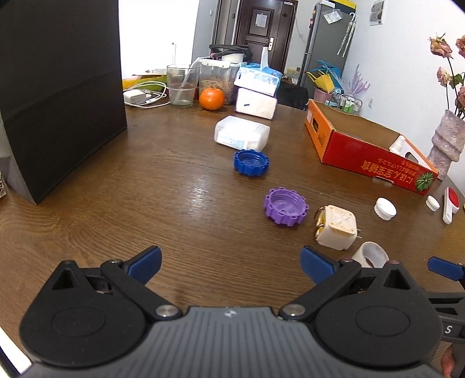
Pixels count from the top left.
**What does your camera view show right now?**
It shows a wooden-looking tabletop with small items scattered across it, a red box on the right, and the black parts of a gripper at the bottom.

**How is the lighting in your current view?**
Bright, with daylight from behind

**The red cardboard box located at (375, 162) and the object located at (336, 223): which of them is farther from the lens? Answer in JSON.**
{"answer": "red cardboard box"}

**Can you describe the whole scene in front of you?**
A brown wood-grain table holds several small round and blocky items in blue, white and beige, with a red box toward the right. Farther back are a clear container, an orange round object and some white and blue items near bright windows. A dark panel stands on the left, and flowers in a vase are at the right edge.

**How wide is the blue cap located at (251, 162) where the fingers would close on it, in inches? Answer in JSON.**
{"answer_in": 2.1}

